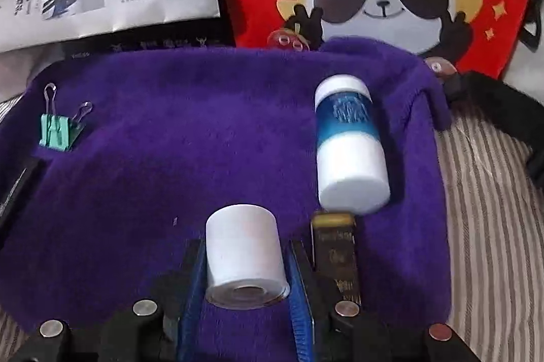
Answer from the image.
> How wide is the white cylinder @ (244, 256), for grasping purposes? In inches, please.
1.0 inches
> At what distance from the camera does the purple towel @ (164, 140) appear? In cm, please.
21.3 centimetres
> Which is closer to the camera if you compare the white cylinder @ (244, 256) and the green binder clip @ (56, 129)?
the white cylinder
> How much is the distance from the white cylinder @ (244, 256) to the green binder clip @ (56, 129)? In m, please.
0.205 metres
